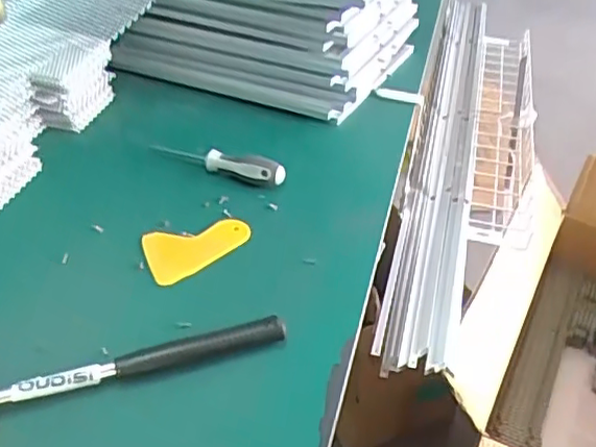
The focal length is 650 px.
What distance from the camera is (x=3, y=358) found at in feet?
1.770

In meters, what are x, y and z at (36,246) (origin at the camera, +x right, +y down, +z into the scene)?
(-0.242, 0.021, 0.602)

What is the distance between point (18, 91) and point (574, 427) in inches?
39.55

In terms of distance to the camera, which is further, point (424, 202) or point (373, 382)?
point (373, 382)

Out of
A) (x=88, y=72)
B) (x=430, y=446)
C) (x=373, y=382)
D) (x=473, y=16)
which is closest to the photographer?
(x=88, y=72)

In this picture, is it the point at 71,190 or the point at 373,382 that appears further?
the point at 373,382

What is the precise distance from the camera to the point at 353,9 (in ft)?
2.311

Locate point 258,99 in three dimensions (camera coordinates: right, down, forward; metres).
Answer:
(-0.049, -0.154, 0.806)

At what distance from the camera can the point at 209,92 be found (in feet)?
2.661

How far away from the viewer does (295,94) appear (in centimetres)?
79.6

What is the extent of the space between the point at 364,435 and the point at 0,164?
89.8 centimetres

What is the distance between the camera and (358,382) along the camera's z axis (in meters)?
1.158

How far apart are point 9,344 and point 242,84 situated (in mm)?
411

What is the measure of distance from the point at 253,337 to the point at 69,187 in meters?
0.283

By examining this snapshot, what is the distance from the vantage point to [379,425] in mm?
1266

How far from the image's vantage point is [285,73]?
0.784 meters

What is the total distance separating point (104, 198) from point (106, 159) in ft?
0.255

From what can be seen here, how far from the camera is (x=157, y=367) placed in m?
0.496

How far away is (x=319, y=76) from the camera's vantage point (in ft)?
2.534

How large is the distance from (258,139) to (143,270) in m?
0.270

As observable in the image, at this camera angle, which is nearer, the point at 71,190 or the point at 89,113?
the point at 71,190

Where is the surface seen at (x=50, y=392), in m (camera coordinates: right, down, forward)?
(-0.178, 0.121, 0.467)

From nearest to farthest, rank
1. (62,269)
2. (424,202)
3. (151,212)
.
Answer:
(62,269), (151,212), (424,202)
